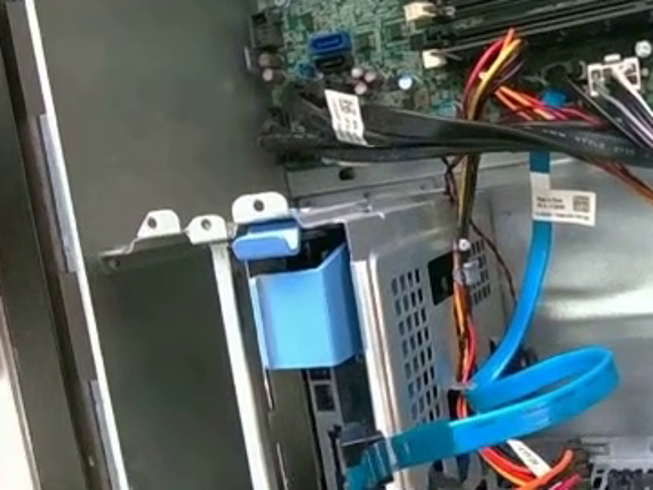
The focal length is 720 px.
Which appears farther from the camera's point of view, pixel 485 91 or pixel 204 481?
pixel 204 481

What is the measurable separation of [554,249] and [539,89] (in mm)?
77

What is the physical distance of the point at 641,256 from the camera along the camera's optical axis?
295 millimetres

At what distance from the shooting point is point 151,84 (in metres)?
0.273

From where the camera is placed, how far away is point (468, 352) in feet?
0.844

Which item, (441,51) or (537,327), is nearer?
(441,51)

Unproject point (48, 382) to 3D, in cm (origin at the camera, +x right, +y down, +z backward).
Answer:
(-7.9, 3.9, -21.6)

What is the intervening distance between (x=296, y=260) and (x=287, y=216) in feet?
0.043

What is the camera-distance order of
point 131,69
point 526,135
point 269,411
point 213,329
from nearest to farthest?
1. point 269,411
2. point 526,135
3. point 131,69
4. point 213,329

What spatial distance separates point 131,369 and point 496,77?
15.0 centimetres

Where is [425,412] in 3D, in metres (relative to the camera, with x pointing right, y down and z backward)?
(0.031, 0.053, -0.225)

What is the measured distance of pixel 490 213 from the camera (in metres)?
0.322

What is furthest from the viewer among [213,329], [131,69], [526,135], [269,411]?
[213,329]

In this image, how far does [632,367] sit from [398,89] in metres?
0.160

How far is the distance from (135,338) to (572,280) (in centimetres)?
18.4

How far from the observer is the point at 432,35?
292 mm

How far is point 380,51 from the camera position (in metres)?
0.320

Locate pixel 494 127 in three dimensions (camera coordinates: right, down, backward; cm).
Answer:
(5.5, -3.8, -23.2)

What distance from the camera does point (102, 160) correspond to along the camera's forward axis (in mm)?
235

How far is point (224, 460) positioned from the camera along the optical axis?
11.16 inches

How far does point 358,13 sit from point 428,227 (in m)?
0.124

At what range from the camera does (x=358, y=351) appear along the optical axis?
7.89 inches
